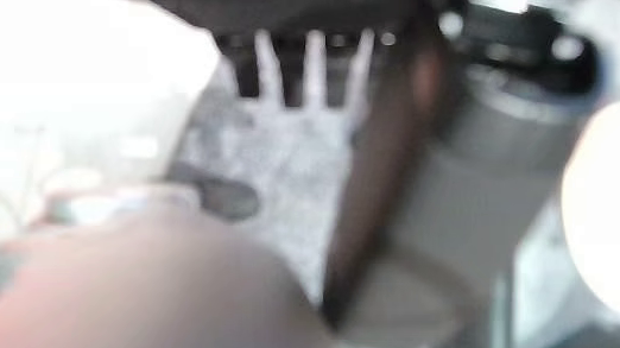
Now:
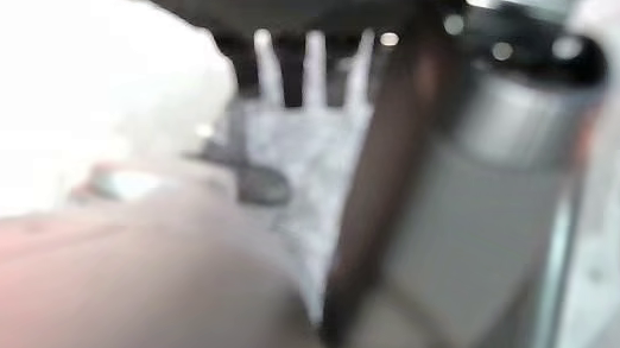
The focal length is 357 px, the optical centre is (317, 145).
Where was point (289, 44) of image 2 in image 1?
on the gripper
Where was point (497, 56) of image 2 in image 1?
on the gripper
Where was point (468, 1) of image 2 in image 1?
on the gripper
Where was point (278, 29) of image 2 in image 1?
on the gripper
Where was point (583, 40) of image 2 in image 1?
on the gripper
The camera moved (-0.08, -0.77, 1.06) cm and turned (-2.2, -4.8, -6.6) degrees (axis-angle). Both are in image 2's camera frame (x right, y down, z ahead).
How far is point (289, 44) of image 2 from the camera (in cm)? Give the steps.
Same point in image 1: it moves with the camera, so can't triangulate
Depth by eye ≈ 14.1 cm
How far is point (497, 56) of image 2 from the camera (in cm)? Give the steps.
Same point in image 1: it moves with the camera, so can't triangulate
Depth by eye ≈ 5.4 cm
